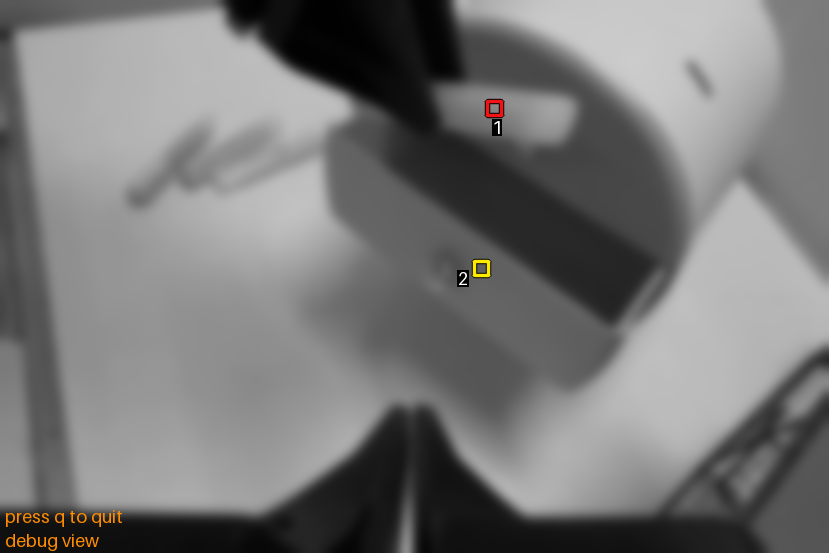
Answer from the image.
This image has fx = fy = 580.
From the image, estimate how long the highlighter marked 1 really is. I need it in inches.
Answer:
2.5
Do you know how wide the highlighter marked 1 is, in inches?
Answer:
0.8
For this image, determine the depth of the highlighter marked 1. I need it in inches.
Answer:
10.2
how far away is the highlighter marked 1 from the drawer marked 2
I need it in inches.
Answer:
4.1
